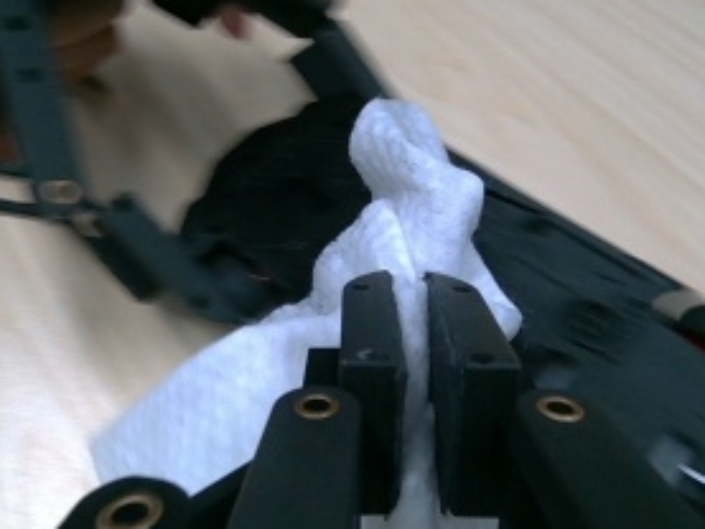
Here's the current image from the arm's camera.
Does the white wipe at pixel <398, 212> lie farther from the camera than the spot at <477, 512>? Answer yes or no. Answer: Yes.
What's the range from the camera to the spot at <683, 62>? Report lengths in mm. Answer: 246 mm.
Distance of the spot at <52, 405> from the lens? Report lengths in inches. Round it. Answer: 5 in.
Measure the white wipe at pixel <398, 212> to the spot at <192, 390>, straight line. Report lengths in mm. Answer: 46 mm.
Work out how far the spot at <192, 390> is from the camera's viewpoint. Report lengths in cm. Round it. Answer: 9 cm.
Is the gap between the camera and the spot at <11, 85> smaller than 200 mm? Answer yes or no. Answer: Yes.
